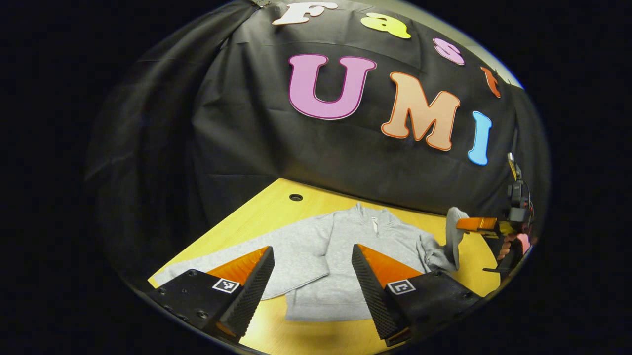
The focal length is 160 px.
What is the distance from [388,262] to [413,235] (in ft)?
1.366

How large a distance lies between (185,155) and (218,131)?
20.0 centimetres

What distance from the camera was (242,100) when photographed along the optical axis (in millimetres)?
549

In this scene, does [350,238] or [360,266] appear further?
[350,238]

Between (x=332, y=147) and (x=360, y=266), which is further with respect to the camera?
(x=332, y=147)

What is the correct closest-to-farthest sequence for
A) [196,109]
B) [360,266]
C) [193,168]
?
[360,266] < [196,109] < [193,168]

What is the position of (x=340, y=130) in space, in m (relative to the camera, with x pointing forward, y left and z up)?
(0.552, -0.091, 0.209)

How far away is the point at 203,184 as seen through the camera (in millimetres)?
639

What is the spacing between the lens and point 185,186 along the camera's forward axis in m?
0.554

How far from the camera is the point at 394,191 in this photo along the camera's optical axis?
0.584 m

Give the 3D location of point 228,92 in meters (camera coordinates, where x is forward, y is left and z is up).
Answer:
(0.513, 0.384, 0.441)

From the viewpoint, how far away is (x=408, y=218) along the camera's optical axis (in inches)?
21.08

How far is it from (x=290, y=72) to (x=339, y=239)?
0.714 metres

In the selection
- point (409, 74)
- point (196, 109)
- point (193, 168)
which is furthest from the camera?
point (193, 168)

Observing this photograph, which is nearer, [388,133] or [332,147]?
[388,133]

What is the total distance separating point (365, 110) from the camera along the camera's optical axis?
0.497 metres

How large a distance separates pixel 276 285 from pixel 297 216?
0.888 feet

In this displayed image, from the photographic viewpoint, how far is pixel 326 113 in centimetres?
53.3

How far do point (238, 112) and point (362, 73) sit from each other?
0.533 meters

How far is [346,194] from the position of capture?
0.659m

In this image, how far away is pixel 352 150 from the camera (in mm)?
570

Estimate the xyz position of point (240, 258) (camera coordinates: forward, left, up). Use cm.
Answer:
(10.5, 6.2, -7.3)

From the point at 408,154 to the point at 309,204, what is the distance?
429mm
